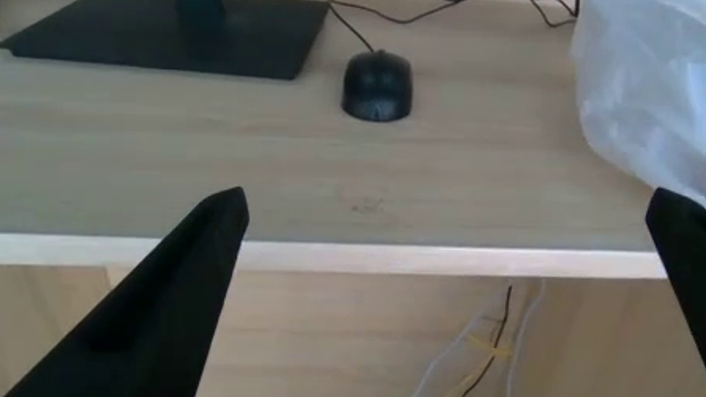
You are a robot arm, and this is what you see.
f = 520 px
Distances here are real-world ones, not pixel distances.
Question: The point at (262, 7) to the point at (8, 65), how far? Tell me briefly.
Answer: Around 8.7 inches.

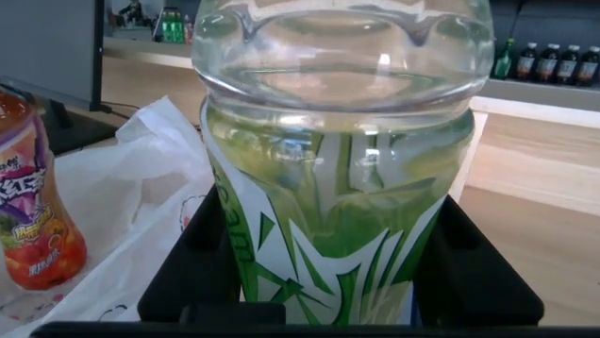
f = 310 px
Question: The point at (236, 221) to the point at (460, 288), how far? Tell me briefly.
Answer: Around 2.1 inches.

